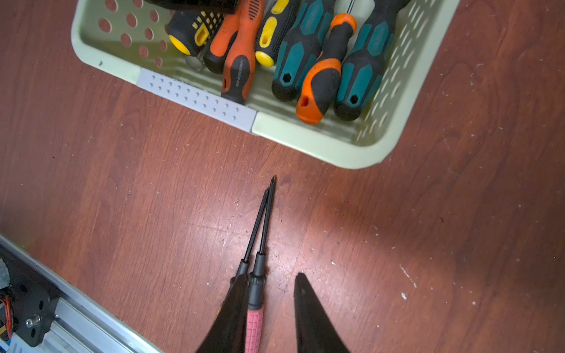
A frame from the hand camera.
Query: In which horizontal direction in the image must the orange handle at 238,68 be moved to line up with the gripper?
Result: right
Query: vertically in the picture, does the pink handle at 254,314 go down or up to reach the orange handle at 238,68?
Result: up
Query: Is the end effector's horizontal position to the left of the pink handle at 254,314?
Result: no
